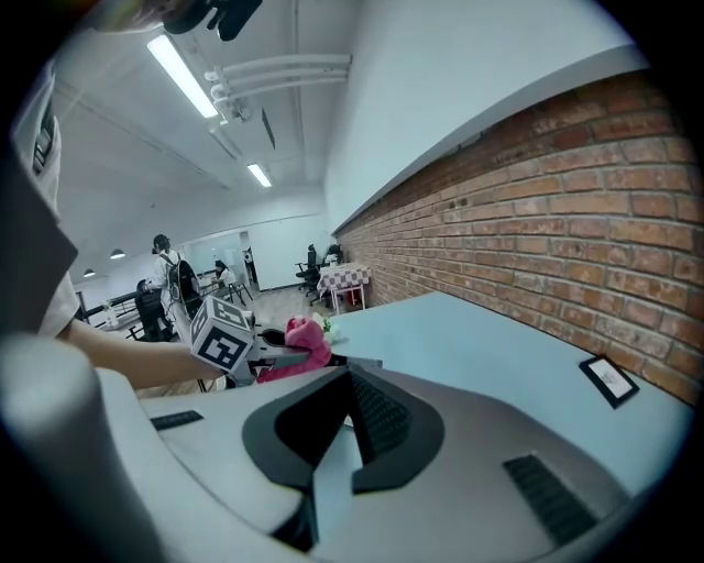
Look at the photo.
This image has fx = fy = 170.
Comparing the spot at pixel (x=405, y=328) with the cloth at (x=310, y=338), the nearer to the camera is the cloth at (x=310, y=338).
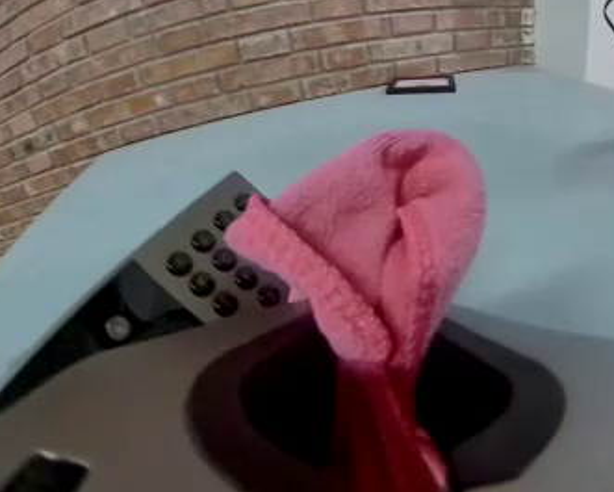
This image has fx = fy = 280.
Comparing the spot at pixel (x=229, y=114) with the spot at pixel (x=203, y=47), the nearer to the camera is the spot at pixel (x=203, y=47).
